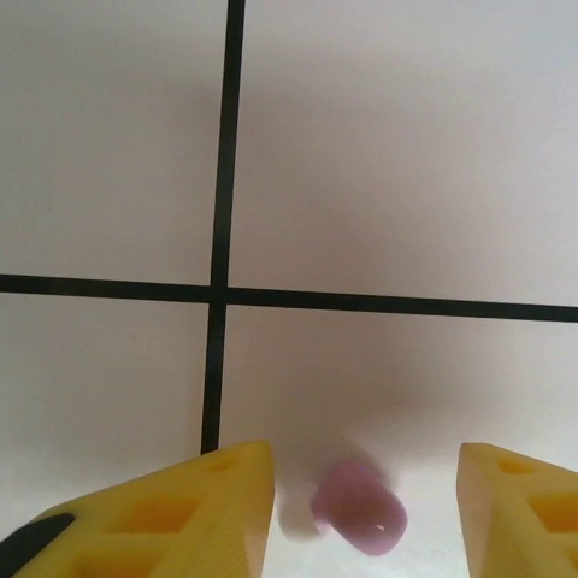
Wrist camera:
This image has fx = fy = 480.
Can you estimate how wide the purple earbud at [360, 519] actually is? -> 2.3 cm
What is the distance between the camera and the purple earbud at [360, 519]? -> 10.6 cm
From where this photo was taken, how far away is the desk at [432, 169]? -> 11.5 cm
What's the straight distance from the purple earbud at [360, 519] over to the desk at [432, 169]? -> 8.3 cm
